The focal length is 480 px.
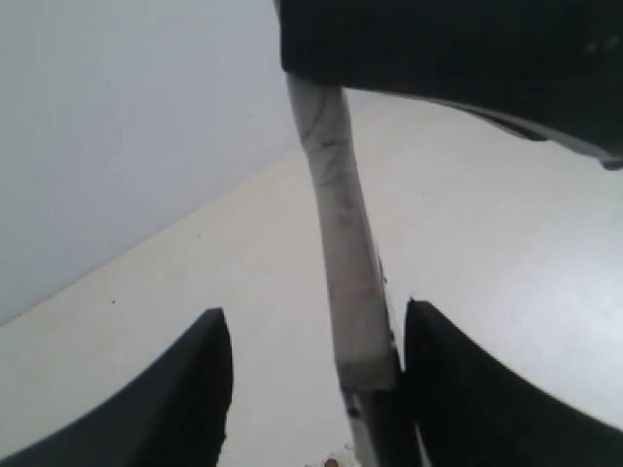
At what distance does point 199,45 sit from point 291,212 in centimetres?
19.9

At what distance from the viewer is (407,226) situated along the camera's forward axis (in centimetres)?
48.9

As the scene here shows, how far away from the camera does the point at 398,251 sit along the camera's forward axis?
454mm

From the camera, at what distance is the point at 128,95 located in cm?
44.9

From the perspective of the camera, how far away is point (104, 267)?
479 mm

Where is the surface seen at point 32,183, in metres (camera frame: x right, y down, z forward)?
(-0.232, -0.024, 0.404)

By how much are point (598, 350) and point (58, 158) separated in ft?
1.472

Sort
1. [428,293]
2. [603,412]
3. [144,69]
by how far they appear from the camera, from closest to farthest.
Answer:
[603,412] → [428,293] → [144,69]

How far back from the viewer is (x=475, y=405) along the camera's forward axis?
7.3 centimetres

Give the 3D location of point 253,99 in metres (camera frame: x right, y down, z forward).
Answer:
(-0.068, -0.134, 0.575)

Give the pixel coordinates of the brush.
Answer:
(341,264)

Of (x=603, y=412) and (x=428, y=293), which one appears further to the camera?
(x=428, y=293)

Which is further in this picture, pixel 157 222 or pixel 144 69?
pixel 157 222

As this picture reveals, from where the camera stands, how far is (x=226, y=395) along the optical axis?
110mm

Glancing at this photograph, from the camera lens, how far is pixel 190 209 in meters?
0.547

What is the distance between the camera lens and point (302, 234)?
49.1 centimetres

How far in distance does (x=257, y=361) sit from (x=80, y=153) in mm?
244

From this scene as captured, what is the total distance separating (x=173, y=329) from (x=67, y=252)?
0.142m
